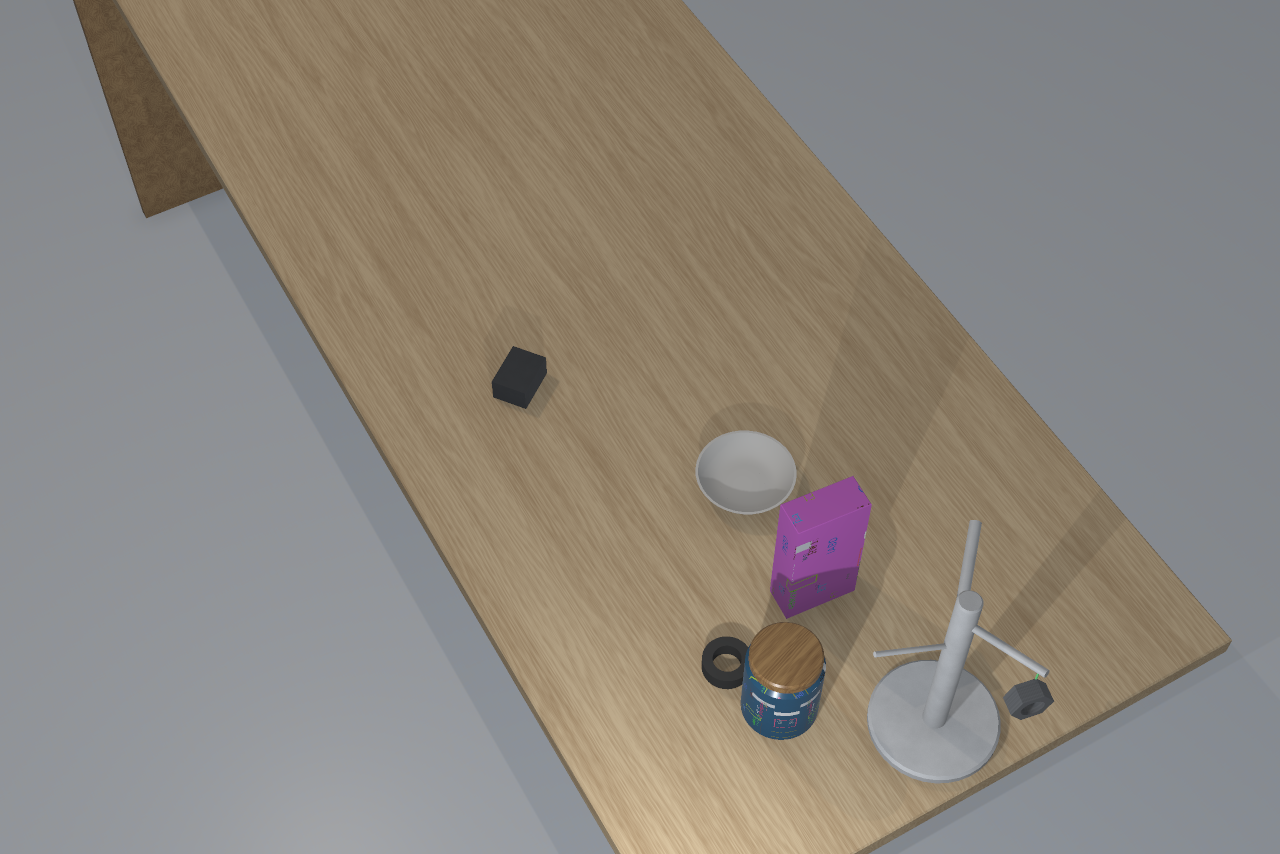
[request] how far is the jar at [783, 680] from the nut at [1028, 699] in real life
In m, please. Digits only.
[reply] 0.25
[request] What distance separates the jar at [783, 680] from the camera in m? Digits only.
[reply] 1.83
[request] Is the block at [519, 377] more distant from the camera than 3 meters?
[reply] Nope
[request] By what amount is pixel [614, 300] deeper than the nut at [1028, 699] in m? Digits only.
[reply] 0.57
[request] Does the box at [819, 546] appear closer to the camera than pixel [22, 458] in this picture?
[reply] Yep
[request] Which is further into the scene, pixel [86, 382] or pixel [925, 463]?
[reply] pixel [86, 382]
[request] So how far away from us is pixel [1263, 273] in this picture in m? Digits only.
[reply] 3.36
